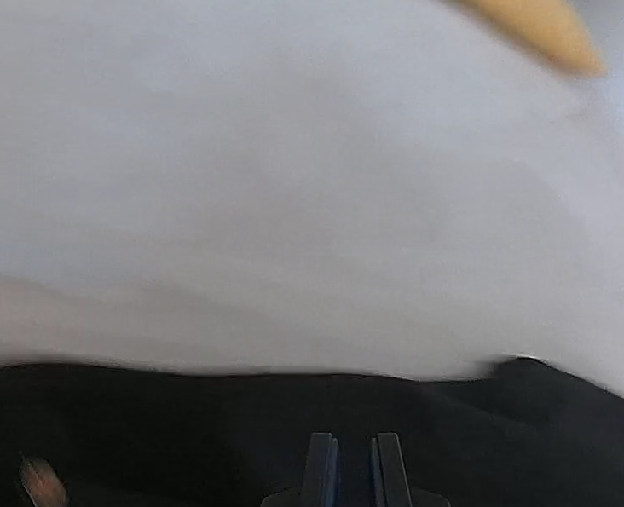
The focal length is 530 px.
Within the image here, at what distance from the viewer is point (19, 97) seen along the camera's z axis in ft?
0.871

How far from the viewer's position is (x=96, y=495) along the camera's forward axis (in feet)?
0.430

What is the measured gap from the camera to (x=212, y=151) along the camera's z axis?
0.306m

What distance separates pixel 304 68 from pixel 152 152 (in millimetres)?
197

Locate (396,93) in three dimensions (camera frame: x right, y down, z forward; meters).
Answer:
(0.077, -0.152, 0.480)

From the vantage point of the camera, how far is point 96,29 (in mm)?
344

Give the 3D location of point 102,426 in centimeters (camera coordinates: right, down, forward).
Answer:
(-6.5, 5.1, 14.6)

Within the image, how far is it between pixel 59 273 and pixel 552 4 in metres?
0.997

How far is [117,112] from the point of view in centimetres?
29.2

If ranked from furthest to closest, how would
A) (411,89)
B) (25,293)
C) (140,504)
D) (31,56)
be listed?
1. (411,89)
2. (31,56)
3. (25,293)
4. (140,504)

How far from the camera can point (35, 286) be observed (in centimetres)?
19.8

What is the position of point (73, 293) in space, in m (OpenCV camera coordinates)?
(-0.100, 0.014, 0.205)

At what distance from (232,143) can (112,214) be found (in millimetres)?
101

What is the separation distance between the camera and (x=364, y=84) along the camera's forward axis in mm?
461

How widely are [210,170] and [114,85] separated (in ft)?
0.303

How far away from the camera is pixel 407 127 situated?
44.1 centimetres

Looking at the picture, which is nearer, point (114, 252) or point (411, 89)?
point (114, 252)

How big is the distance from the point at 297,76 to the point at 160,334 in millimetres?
277

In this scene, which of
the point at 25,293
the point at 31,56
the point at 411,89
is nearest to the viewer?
the point at 25,293

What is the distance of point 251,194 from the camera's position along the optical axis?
0.296 m

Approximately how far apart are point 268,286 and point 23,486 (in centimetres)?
15.3

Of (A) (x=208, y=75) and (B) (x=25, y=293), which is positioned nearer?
(B) (x=25, y=293)

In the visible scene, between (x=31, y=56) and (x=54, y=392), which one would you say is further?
(x=31, y=56)
